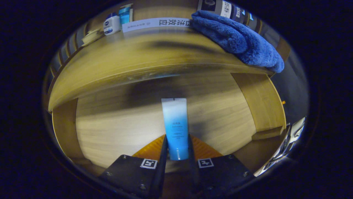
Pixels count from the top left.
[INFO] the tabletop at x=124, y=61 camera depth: 6.2cm
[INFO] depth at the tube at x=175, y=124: 13.2cm
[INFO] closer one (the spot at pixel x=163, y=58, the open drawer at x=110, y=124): The spot at pixel x=163, y=58
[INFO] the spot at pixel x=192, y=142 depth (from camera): 11.3cm
